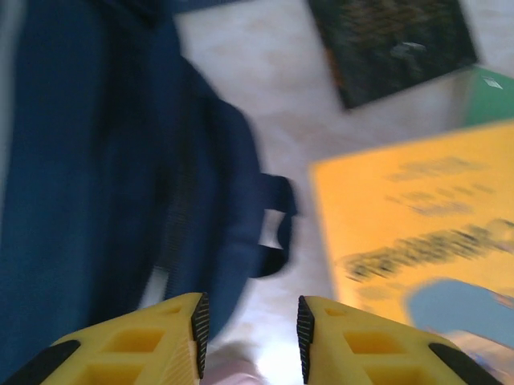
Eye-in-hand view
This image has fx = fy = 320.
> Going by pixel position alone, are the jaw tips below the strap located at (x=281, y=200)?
yes
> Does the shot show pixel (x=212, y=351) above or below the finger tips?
below
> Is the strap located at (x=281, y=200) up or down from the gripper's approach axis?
down
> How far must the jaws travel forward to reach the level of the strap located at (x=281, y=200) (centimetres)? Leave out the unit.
12.2
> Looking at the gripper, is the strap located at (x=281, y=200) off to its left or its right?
right
